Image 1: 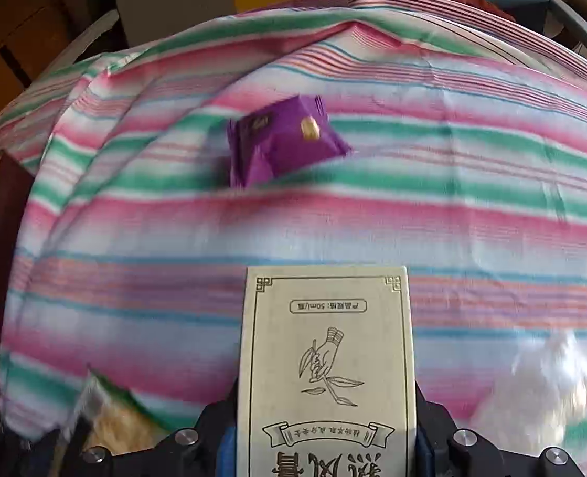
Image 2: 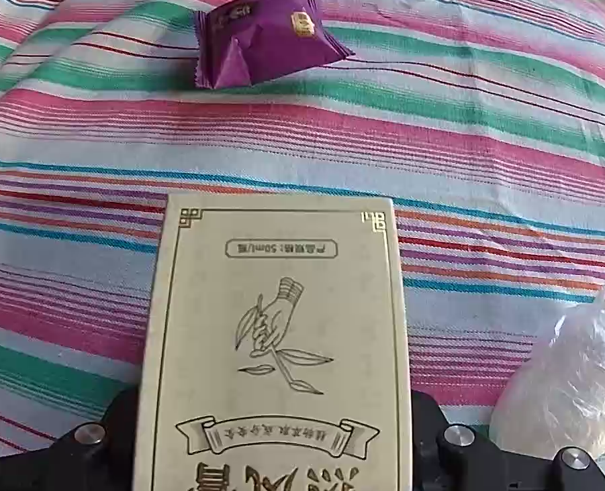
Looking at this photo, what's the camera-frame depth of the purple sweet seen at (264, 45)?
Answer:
Estimated at 152 mm.
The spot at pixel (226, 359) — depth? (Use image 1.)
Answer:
I'd estimate 135 mm.
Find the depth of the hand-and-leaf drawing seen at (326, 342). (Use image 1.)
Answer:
The depth is 91 mm.
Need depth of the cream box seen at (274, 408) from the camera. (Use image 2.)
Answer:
About 69 mm.
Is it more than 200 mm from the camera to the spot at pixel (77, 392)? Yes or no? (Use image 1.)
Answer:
No.
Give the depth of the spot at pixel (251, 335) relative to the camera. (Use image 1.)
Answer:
Around 95 mm.
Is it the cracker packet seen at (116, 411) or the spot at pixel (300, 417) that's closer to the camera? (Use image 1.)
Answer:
the spot at pixel (300, 417)
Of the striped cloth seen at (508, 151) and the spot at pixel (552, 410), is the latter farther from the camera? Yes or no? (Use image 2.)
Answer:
No.
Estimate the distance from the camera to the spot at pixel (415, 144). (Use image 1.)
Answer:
Somewhere near 180 mm.
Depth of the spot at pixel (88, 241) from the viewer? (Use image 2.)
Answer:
It's about 135 mm away.
